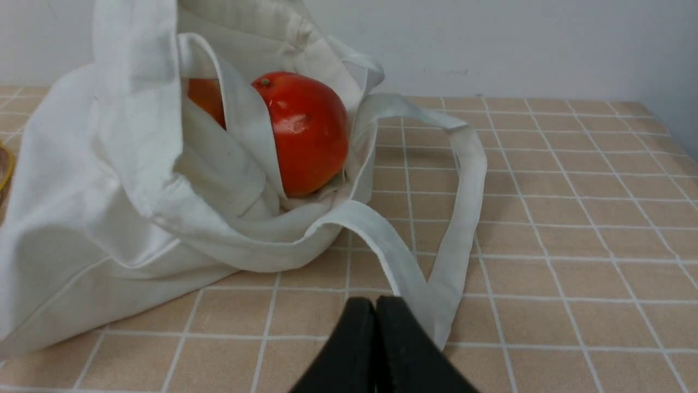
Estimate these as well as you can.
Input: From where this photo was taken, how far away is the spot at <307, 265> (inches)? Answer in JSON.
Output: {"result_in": 13.5}
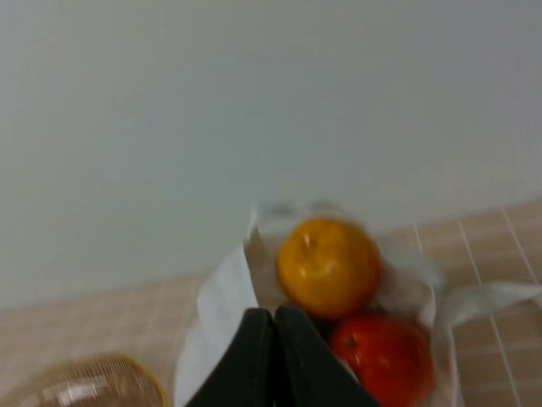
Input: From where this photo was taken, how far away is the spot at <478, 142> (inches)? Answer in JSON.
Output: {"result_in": 21.3}
